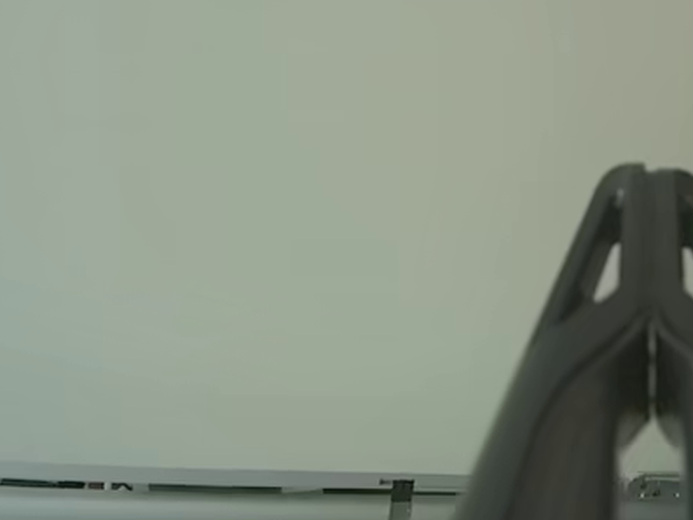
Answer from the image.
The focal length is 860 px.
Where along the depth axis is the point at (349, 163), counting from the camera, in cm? From the lens, the point at (349, 163) is about 71.7cm away.
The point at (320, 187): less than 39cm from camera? no
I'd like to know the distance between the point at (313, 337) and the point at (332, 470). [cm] Between the point at (313, 337) and the point at (332, 470), the distance is 17.8cm.
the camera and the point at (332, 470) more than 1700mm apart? no
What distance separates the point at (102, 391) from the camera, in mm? The range from the camera to the point at (102, 391) is 893mm.
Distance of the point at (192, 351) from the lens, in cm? The range from the camera to the point at (192, 351) is 85.5cm.
